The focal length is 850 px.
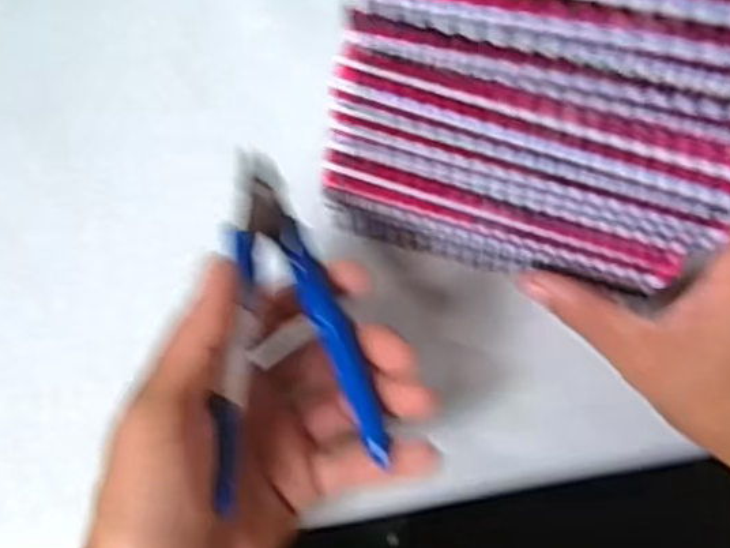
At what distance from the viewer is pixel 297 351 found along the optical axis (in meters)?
0.31

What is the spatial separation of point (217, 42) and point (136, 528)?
212 millimetres

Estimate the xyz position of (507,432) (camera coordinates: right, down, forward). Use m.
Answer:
(0.056, 0.063, 0.338)

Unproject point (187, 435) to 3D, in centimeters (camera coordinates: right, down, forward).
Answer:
(-5.4, 4.9, 25.5)

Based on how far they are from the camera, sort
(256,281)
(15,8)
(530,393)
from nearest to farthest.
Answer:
1. (256,281)
2. (530,393)
3. (15,8)

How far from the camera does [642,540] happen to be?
436 mm

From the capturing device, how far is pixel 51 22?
0.37 meters

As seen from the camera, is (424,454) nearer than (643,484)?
Yes

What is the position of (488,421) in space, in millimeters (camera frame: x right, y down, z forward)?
(49, 59, 338)

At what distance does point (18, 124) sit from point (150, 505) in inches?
7.72

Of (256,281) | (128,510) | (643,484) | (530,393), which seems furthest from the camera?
(643,484)

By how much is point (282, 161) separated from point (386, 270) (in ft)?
0.21

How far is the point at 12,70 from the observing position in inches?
14.55

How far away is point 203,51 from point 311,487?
19.2 centimetres

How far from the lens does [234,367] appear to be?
10.87 inches

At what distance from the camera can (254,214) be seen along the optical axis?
302mm

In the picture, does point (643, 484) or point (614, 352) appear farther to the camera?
point (643, 484)

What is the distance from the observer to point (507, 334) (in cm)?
34.5

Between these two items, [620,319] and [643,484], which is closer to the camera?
[620,319]

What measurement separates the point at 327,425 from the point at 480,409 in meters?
0.07

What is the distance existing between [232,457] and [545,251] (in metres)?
0.14

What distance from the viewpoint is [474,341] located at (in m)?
0.34

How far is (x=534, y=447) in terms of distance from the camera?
337 mm
